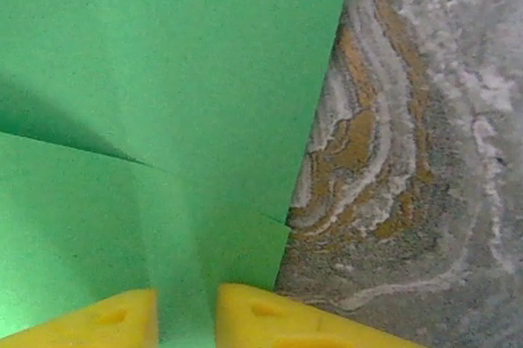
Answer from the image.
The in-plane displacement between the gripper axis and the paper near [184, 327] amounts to 1 mm to the left and 5 mm down.
